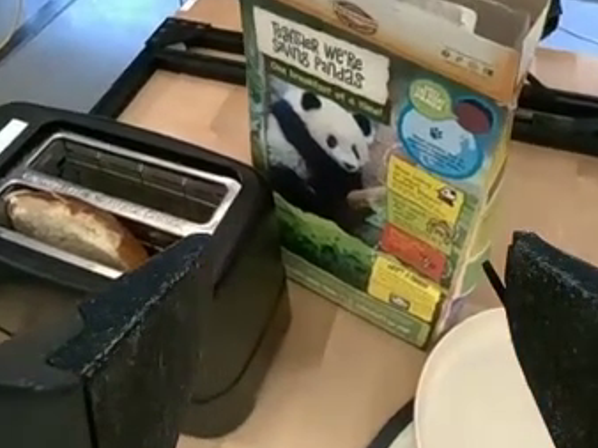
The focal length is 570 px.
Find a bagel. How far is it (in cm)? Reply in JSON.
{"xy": [73, 229], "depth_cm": 31.8}
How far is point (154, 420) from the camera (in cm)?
7.8
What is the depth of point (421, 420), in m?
0.384
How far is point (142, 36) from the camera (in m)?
2.217
